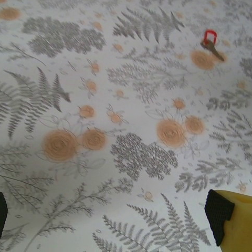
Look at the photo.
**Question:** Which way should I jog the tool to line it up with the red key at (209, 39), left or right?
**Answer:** Right.

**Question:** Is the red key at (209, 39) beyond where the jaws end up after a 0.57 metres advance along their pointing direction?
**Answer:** No.

